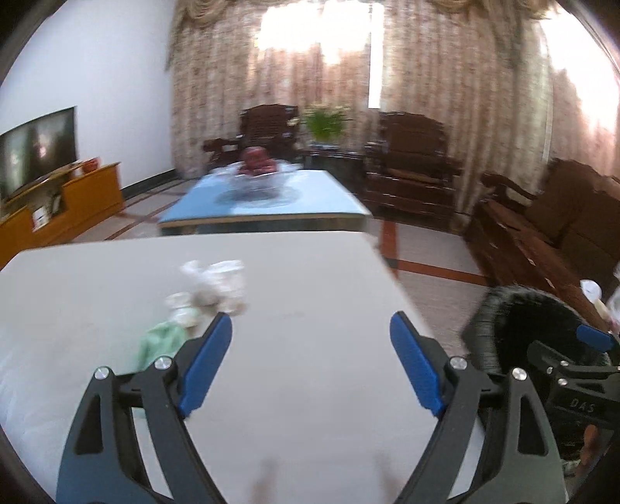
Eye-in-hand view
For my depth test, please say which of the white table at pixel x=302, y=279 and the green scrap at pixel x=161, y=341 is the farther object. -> the white table
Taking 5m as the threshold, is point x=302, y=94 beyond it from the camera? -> no
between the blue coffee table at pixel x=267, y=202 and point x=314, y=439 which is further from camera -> the blue coffee table at pixel x=267, y=202
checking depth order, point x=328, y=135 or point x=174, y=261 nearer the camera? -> point x=174, y=261
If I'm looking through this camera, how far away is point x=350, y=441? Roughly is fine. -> 0.15m
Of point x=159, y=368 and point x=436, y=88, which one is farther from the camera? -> point x=436, y=88
